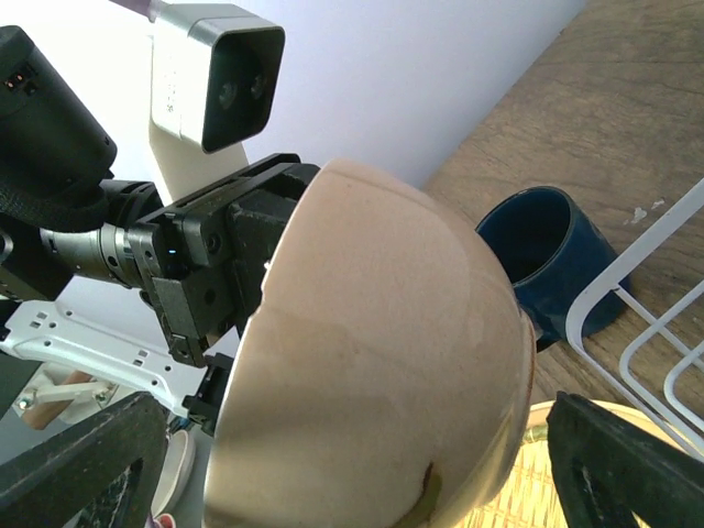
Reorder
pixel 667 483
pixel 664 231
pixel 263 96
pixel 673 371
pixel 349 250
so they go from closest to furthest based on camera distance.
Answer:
1. pixel 667 483
2. pixel 349 250
3. pixel 263 96
4. pixel 664 231
5. pixel 673 371

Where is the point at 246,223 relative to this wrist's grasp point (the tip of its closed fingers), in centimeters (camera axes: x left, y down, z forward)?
(3.9, -4.9, 5.9)

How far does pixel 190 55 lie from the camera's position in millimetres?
133

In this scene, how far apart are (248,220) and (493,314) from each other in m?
0.093

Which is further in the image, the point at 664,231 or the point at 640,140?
the point at 640,140

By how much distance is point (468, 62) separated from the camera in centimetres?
66.0

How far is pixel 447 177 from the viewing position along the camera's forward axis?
620 millimetres

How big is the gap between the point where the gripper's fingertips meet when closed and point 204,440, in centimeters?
75.1

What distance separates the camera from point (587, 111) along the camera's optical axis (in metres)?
0.455

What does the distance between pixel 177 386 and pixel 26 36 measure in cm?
34.8

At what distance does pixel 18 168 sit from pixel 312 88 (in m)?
0.524

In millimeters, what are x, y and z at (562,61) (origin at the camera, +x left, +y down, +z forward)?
(-276, -263, 551)

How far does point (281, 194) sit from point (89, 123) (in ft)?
0.311

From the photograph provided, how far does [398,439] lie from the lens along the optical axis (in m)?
0.083

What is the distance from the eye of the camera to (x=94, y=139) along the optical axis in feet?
0.630

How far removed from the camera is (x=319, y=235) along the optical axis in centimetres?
9.1

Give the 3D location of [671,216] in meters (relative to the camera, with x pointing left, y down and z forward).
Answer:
(-0.142, -0.021, 0.187)

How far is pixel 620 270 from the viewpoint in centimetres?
19.4

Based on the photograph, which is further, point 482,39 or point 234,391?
point 482,39

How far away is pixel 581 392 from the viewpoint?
0.294 meters

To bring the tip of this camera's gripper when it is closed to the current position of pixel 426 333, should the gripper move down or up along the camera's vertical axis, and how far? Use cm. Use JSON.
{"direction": "up", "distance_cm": 2.0}

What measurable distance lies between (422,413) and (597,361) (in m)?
0.269

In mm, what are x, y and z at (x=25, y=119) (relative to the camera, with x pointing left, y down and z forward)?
(127, -57, 167)

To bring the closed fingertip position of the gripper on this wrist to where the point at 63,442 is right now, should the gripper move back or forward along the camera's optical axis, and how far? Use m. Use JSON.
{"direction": "back", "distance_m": 0.028}

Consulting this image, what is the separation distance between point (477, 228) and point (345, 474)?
291mm

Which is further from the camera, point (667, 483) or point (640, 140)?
point (640, 140)

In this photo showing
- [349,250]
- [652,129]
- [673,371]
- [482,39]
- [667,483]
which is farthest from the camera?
[482,39]
